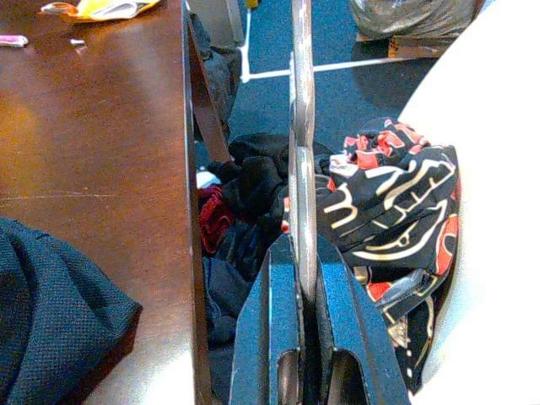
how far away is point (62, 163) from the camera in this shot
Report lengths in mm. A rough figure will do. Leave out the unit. 261
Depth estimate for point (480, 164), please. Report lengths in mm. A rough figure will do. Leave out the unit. 294
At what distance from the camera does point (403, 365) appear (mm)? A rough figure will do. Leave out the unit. 295
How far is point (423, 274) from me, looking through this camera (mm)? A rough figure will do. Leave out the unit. 323
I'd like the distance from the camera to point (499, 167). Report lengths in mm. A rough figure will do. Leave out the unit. 265
